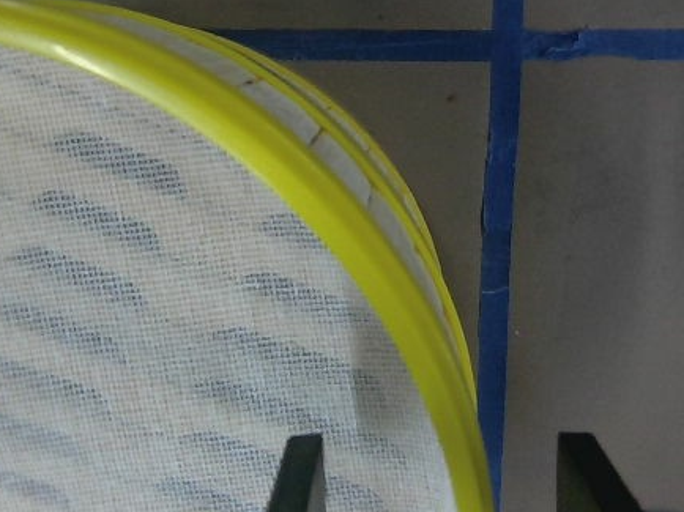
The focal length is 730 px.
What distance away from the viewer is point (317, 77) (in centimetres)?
23.9

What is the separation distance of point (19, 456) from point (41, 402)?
1.6 centimetres

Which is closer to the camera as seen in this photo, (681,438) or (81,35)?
(81,35)

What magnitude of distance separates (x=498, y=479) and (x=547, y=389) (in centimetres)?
3.9

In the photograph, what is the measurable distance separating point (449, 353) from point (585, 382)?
0.137m

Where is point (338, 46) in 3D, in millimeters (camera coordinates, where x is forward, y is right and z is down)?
(236, -1, -68)

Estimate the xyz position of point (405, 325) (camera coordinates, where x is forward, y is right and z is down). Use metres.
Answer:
(0.135, 0.012, 0.013)

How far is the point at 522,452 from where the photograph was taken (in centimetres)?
26.8

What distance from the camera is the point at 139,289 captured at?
17.2cm

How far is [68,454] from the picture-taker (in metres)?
0.185

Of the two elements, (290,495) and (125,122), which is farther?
(125,122)

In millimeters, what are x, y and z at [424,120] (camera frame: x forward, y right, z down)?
(240, 27, -45)

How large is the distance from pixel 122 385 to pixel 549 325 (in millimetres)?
146

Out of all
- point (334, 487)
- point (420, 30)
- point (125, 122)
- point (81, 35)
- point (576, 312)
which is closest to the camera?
point (81, 35)

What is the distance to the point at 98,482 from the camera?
0.609 ft

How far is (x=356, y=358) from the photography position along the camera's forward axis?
167 mm

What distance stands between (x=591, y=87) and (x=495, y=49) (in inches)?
1.34

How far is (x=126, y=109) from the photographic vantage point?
15.8 cm

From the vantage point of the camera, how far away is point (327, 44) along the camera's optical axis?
0.236 meters

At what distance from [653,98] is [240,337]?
0.156m

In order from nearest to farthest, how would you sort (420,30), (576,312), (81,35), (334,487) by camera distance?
(81,35)
(334,487)
(420,30)
(576,312)

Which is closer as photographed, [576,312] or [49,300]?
[49,300]

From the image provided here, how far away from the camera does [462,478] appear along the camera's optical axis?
14.6cm
